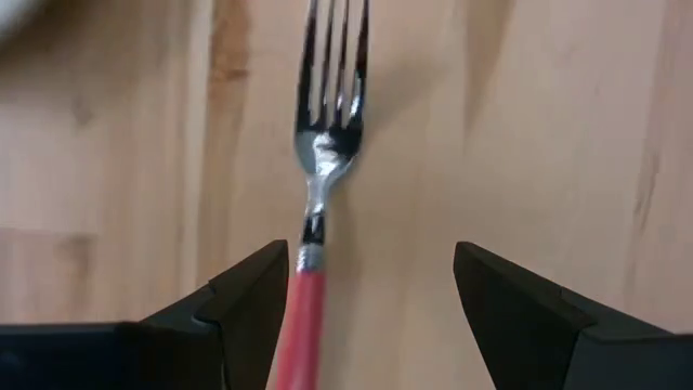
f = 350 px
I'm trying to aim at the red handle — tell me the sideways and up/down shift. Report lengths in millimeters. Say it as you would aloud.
left thirty millimetres; down fifty millimetres
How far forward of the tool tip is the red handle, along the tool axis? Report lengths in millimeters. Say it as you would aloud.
thirteen millimetres
